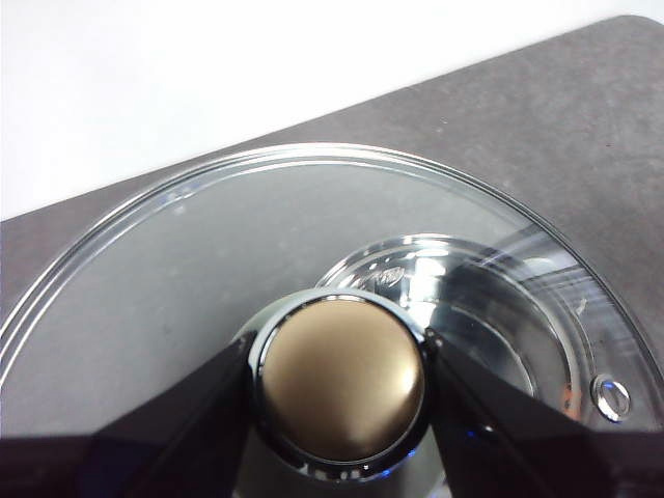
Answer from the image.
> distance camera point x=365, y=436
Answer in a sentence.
It's about 98 mm away.
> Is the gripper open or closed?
It looks partly open, with its dark fingers on either side of the knob.
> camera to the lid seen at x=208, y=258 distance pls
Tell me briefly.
About 206 mm.
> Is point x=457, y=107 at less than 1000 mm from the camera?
Yes
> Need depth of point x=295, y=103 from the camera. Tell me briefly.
Around 803 mm.
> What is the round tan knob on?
A clear glass lid
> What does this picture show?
A close view of a round tan knob with a shiny rim on a clear glass lid, with a dark grey surface and a white area behind it.
